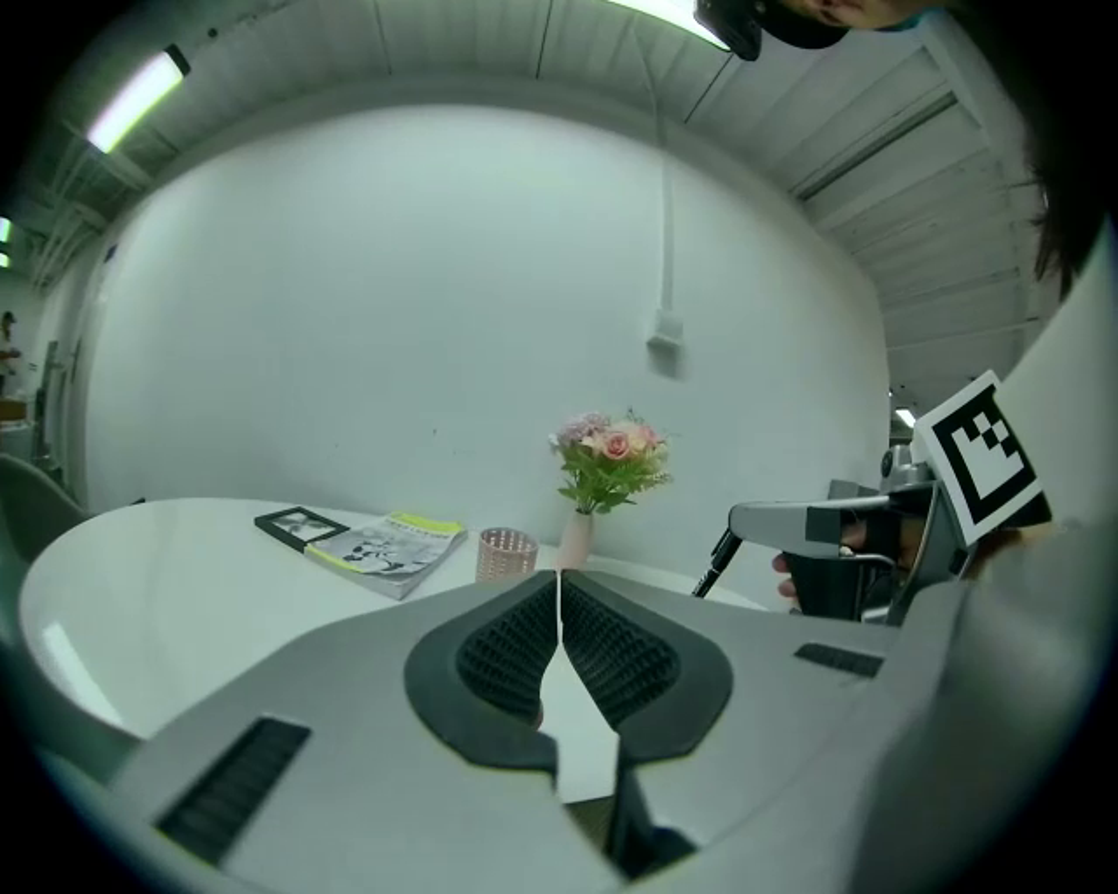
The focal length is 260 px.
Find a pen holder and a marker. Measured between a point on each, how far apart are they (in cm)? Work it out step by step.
Pen holder: at (507, 554), depth: about 33.7 cm
Marker: at (715, 564), depth: about 16.7 cm
Difference across the image: about 19.2 cm
Depth difference = 33.7 - 16.7 = 17.0 cm
Straight-line distance = sqrt(difference across the image^2 + depth difference^2) = sqrt(19.2^2 + 17.0^2) = 25.6 cm
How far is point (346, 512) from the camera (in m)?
0.526
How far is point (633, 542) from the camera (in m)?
0.683
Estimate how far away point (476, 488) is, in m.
0.607
